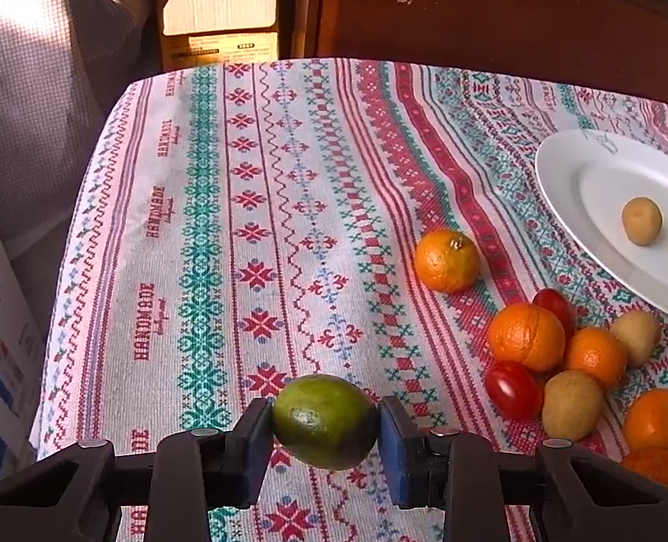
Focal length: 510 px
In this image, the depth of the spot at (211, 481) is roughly 0.097 metres.
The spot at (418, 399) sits 0.198 metres from the camera.
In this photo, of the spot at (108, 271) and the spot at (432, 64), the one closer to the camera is the spot at (108, 271).
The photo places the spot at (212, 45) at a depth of 0.506 metres.
